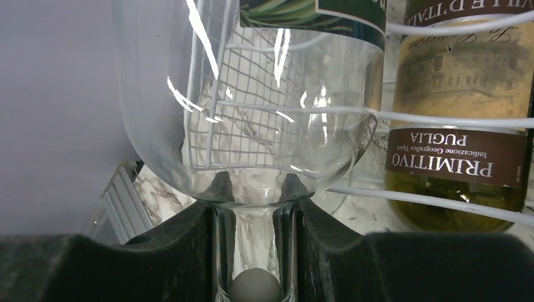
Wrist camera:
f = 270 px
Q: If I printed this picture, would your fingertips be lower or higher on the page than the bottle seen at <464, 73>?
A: The fingertips are lower in the picture.
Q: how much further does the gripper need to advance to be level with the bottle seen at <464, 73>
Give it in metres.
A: Roughly 0.041m.
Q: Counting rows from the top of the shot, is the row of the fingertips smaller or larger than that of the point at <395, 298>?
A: The row number is smaller for the fingertips.
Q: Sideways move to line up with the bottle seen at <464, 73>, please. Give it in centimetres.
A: Looks like 10.8cm right.
